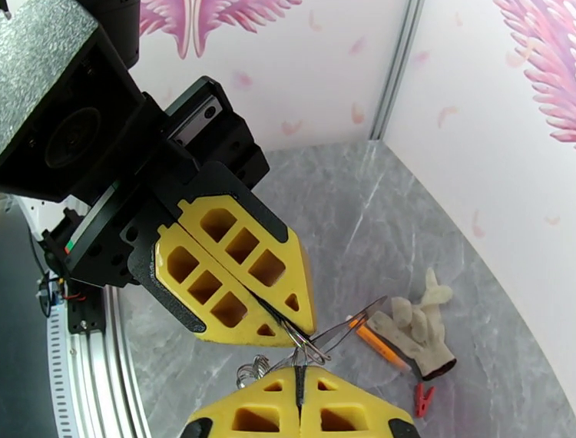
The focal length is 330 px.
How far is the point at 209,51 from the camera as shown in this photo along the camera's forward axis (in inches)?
23.30

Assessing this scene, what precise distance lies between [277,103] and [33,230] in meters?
0.60

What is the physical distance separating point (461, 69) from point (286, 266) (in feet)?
2.38

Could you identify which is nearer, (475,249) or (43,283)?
(43,283)

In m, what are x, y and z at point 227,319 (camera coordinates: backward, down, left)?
(-0.107, 0.034, 0.021)

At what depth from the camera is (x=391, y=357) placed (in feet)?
1.44

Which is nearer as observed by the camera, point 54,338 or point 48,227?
point 48,227

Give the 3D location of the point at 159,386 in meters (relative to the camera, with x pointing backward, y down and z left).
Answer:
(-0.376, 0.230, 0.180)

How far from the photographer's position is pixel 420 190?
0.75 m

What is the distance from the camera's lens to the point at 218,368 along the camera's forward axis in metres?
0.41

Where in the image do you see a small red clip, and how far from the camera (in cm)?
[422, 399], 39.1 cm

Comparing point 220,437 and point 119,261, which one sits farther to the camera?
point 119,261

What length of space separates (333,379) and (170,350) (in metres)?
0.41

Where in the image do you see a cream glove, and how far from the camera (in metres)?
(416, 330), 0.457 metres

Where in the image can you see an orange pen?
[378, 341]

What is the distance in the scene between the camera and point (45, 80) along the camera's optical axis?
4.0cm

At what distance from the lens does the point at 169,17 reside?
0.50 meters

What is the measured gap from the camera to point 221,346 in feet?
1.43

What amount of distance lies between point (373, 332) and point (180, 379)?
0.30 meters

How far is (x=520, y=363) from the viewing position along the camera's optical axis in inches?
17.40
